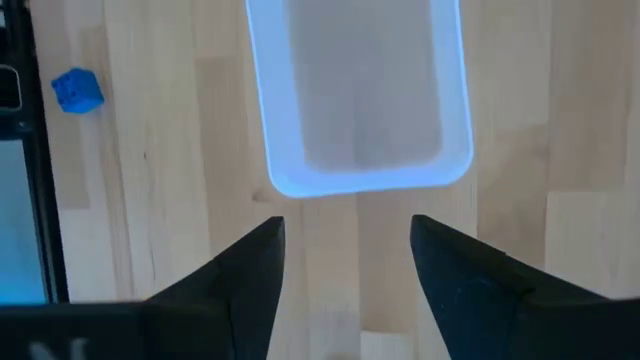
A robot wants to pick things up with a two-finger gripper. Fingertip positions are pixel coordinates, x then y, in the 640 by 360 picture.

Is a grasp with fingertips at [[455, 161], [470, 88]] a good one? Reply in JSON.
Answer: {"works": false, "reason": "finger_hits_object"}

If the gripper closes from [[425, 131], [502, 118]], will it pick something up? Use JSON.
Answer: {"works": true}

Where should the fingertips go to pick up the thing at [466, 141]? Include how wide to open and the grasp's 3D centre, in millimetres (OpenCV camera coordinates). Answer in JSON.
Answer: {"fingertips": [[444, 120], [486, 135]], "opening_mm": 29, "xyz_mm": [95, -34, 215]}

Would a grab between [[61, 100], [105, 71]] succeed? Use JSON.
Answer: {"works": true}

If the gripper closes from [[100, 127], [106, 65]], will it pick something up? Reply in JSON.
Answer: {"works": false, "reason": "slips"}

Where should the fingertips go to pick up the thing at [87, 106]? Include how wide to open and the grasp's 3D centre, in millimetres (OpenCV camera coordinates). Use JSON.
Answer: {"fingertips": [[78, 121], [83, 60]], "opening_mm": 60, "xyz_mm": [-237, -87, 319]}

